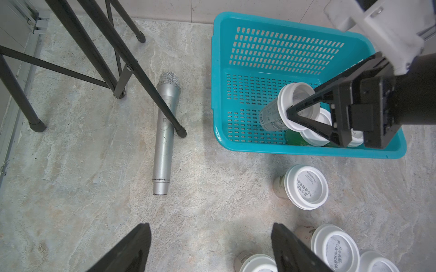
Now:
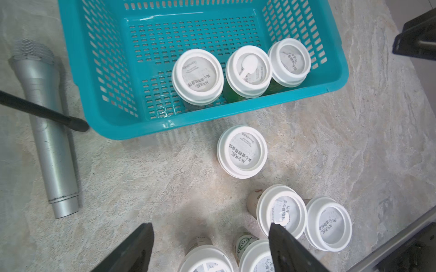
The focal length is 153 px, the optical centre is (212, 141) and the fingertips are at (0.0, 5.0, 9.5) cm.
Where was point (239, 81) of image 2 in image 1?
[309, 131]
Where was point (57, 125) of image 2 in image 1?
[172, 129]
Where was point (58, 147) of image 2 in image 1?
[169, 144]
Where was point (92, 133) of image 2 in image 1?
[186, 140]
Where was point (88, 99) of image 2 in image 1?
[218, 115]
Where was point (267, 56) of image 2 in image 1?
[330, 117]
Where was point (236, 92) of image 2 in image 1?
[303, 138]
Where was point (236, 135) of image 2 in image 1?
[302, 171]
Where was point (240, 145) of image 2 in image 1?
[305, 181]
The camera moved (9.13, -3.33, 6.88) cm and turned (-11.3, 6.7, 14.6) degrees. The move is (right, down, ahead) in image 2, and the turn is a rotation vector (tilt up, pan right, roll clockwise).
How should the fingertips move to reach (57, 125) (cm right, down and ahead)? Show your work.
Match in image 1: (172, 129)
Lens distortion: small
Corrected for the turn = (172, 129) rotated by (11.3, -6.7, -14.6) degrees = (145, 111)
Parallax in x = 145 - 57 = 88 px
Pixels from centre = 145 - 212 = -67 px
Depth = (focal length * move right - pixels from centre * move ahead) / parallax = (153 * 9.13 - (-67) * 6.88) / 88 = (1396.89 - (-460.96)) / 88 = 1857.85 / 88 = 21.1 cm
Right of the camera ≈ -21.5 cm
Down from the camera ≈ -2.1 cm
Offset = (right, down, depth) - fingertips = (-21.5, -2.1, 21.1) - (0.0, 5.0, 9.5) = (-21.5, -7.1, 11.6) cm
Between the fingers? no
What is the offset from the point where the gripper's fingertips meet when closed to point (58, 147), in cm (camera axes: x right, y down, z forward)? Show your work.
Match in image 1: (169, 144)
Lens distortion: small
Corrected for the turn = (169, 144) rotated by (11.3, -6.7, -14.6) degrees = (147, 127)
Parallax in x = 147 - 58 = 89 px
Pixels from centre = 147 - 212 = -65 px
Depth = (focal length * move right - pixels from centre * move ahead) / parallax = (153 * 9.13 - (-65) * 6.88) / 89 = (1396.89 - (-447.2)) / 89 = 1844.09 / 89 = 20.7 cm
Right of the camera = (x - centre x) * depth / focal length = (58 - 212) * 20.7 / 153 = -20.8 cm
Down from the camera = (y - centre y) * depth / focal length = (147 - 141) * 20.7 / 153 = 0.8 cm
Offset = (right, down, depth) - fingertips = (-20.8, 0.8, 20.7) - (0.0, 5.0, 9.5) = (-20.8, -4.2, 11.2) cm
Between the fingers? no
